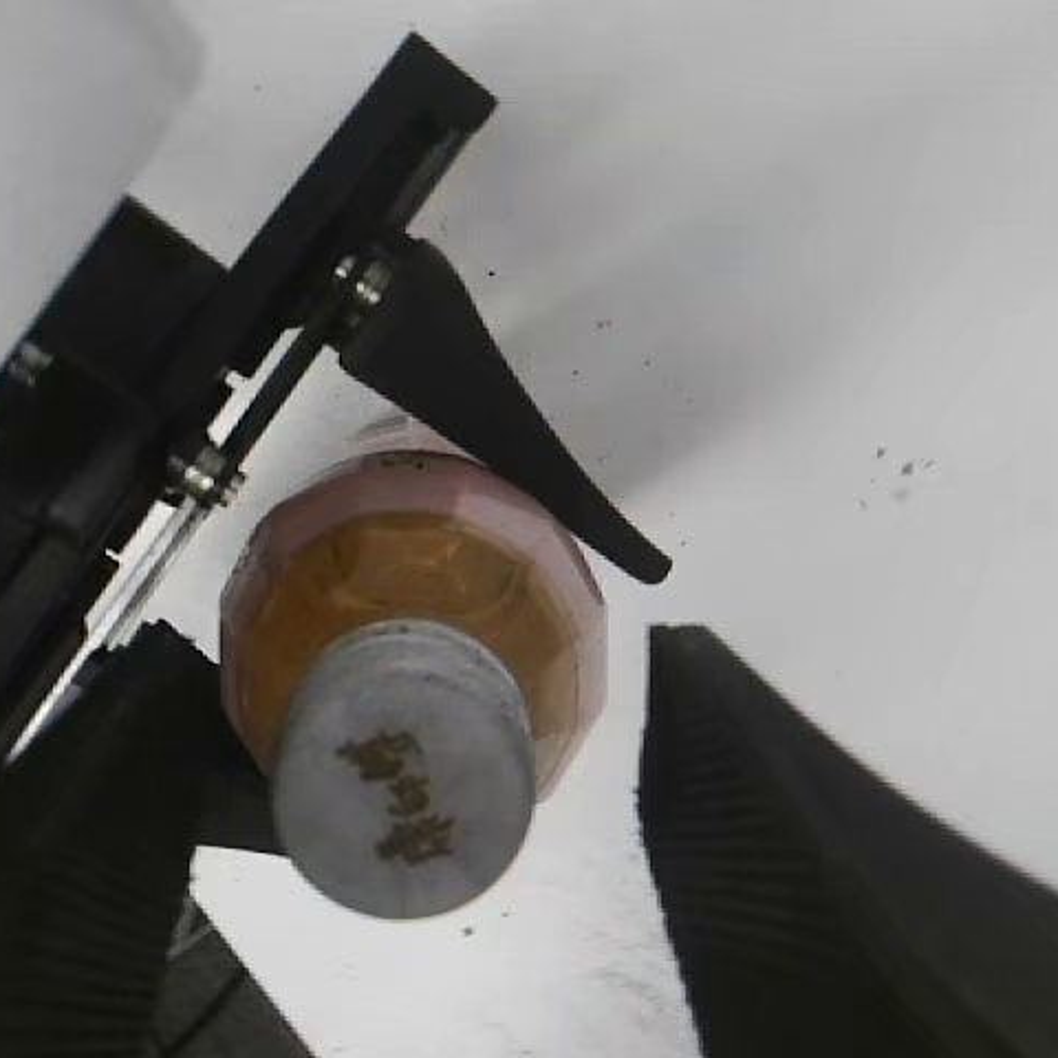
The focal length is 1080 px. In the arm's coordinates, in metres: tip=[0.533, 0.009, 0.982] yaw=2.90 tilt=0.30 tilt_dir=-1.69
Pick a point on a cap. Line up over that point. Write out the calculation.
Cap: at (402, 770)
Where the gripper would land: (425, 714)
Offset right in the image ~ -0.002 m
Offset up in the image ~ -0.004 m
Image right, in the arm's axes = (cos(yaw), sin(yaw)) = (cos(2.90), sin(2.90)) = (-0.971, 0.239)
Image up, in the arm's axes = (-sin(yaw), cos(yaw)) = (-0.239, -0.971)
Move = offset right * image right + offset up * image up = -0.002 * (-0.971, 0.239) + (-0.004) * (-0.239, -0.971) = (0.003, 0.003) m
New position = tip + move = (0.533, 0.009) + (0.003, 0.003) = (0.536, 0.012) m
Distance to move = sqrt(0.003**2 + 0.003**2) = 0.004 m
Lined up already (within 0.02 m)? 0.004 < 0.02, so yes
